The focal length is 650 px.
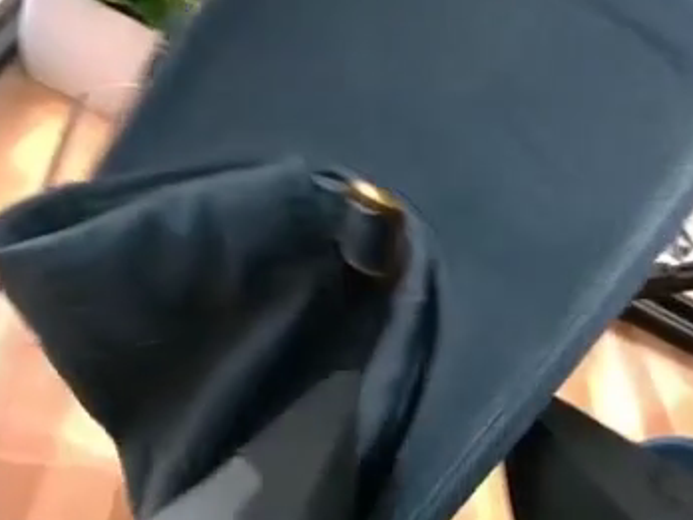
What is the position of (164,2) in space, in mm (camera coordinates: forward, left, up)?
(349, 94, 133)

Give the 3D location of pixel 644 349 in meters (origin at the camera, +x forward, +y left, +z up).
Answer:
(0.593, -0.283, -0.085)

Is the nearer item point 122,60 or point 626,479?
point 626,479

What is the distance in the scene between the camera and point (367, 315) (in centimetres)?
11.7

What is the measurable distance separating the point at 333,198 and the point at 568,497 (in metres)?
0.066

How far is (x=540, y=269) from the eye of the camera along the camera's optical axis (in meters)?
0.095

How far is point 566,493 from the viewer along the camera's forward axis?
7.6 centimetres

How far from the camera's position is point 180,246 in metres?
0.127

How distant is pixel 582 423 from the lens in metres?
0.084

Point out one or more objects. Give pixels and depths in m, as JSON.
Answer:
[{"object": "brim", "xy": [538, 152], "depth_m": 0.103}, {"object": "brass eyelet", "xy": [375, 232], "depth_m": 0.114}]

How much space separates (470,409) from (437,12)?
75mm

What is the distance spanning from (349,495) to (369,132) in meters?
0.070

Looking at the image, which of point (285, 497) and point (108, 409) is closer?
point (285, 497)

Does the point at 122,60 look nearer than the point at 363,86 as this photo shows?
No

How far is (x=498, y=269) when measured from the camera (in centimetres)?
10.0

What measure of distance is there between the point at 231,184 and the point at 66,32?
0.288 metres

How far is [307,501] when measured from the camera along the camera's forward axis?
0.208 ft

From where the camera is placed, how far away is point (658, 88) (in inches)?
3.60
